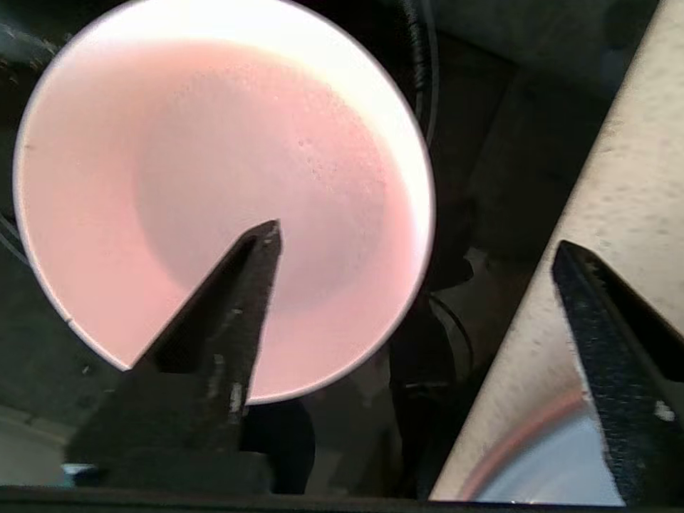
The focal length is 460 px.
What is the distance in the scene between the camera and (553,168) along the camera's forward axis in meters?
0.183

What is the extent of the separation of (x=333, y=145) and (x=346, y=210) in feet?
0.078

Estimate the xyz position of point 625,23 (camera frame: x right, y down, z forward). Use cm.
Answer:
(10.9, -9.0, 17.1)

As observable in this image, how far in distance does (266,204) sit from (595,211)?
0.135 metres

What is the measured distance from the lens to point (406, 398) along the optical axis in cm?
20.4

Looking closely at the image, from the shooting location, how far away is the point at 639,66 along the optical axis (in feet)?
0.569

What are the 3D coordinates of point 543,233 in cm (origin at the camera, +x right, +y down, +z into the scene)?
(8.5, -1.0, 18.9)

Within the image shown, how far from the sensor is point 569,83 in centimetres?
17.6

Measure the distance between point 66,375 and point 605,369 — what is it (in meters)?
0.204

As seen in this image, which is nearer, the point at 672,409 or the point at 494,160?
the point at 672,409

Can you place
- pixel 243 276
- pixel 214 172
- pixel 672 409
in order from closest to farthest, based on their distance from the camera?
pixel 672 409 → pixel 243 276 → pixel 214 172

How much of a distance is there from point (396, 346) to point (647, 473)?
5.15 inches

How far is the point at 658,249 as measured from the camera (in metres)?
0.188

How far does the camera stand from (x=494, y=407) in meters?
0.205

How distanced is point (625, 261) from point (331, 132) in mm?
136

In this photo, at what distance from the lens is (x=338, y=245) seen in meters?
0.175

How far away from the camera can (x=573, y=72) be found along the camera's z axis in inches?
6.89

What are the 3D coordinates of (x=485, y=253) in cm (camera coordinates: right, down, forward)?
(6.0, -0.1, 19.1)

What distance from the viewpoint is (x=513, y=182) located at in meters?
0.185

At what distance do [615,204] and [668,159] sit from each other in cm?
2.7

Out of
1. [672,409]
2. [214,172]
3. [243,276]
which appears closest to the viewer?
[672,409]

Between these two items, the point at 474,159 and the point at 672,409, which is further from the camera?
the point at 474,159

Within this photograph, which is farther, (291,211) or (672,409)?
(291,211)
